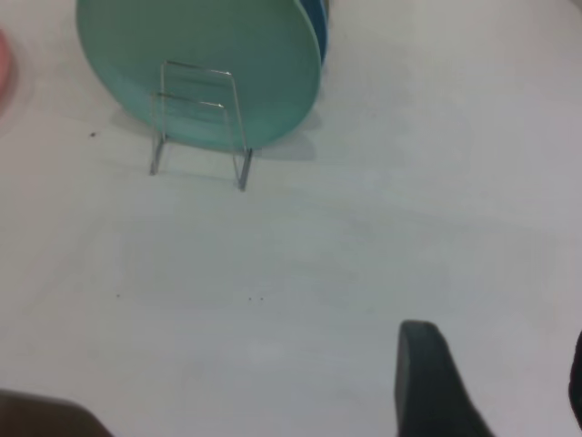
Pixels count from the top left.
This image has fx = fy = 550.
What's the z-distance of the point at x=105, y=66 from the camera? About 0.474 metres from the camera.
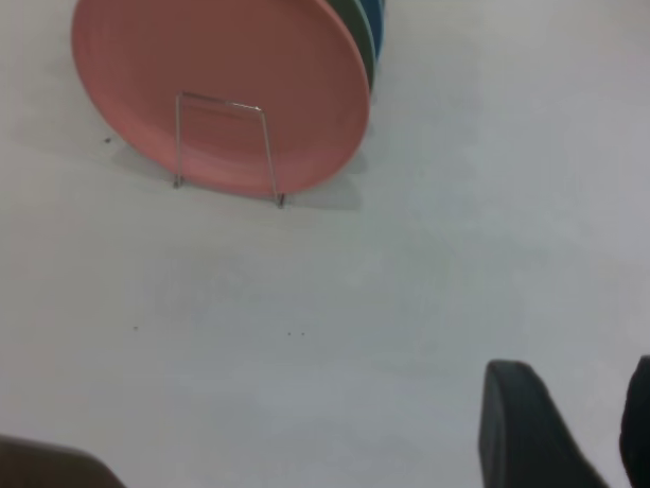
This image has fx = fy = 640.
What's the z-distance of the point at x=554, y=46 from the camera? About 0.630 metres from the camera.
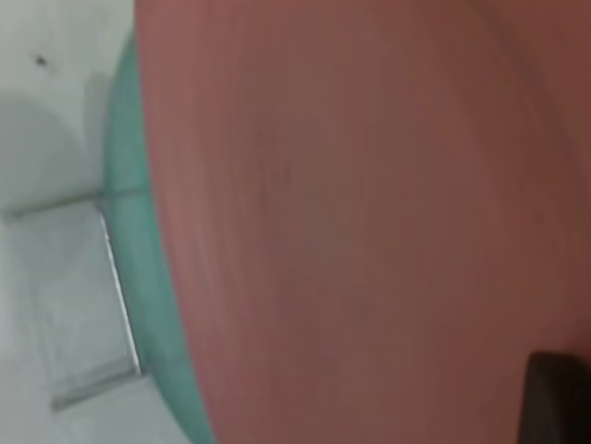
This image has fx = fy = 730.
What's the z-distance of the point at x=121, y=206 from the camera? About 0.335 metres from the camera.
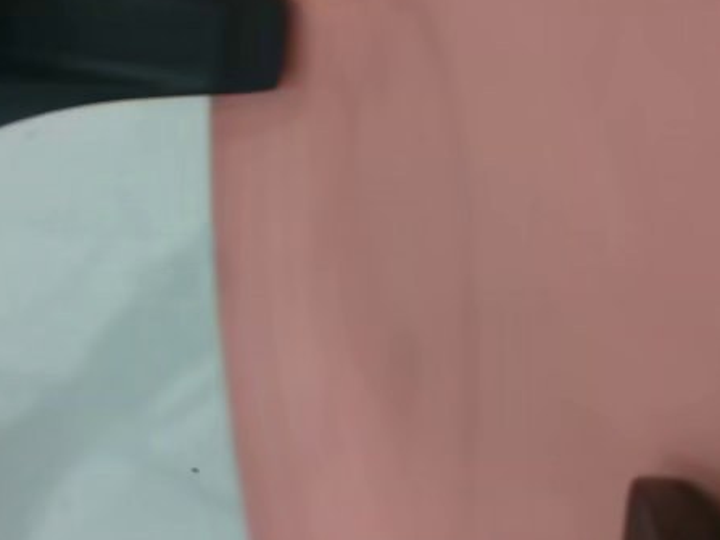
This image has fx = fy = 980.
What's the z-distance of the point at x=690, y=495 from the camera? About 0.117 metres from the camera.
